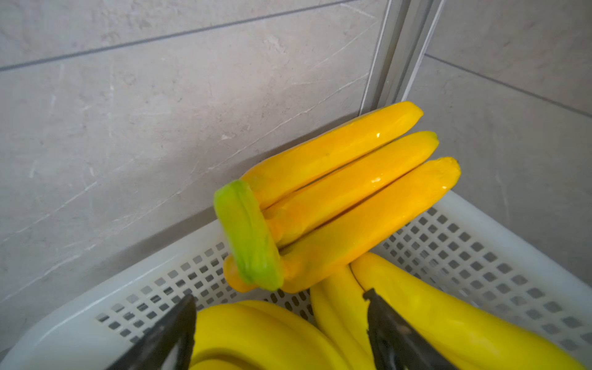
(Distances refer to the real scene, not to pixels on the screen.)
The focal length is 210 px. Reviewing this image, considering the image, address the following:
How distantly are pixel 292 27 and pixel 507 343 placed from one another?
253mm

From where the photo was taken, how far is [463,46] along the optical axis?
20.0 cm

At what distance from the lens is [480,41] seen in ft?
0.618

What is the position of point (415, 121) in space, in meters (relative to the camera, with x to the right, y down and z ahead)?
(0.120, -0.055, 0.190)

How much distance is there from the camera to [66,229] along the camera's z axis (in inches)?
6.99

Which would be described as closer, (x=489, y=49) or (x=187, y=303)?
(x=187, y=303)

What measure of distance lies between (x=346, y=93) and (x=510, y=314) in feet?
0.781

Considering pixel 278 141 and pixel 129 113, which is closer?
pixel 129 113

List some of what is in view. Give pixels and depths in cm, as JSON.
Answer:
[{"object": "loose bananas", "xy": [256, 333], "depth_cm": 14.6}, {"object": "white basket", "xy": [480, 237], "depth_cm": 17.9}]

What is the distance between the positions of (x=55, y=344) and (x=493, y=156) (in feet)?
1.288

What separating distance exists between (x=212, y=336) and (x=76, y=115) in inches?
6.67

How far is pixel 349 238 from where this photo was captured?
0.163m

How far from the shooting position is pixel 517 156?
0.192m

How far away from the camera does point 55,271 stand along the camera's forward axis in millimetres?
196

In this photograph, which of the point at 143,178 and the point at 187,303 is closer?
the point at 187,303

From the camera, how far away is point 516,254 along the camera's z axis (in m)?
0.163

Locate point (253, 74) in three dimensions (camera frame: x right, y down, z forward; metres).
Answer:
(-0.027, -0.088, 0.177)

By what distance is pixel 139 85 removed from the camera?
144mm
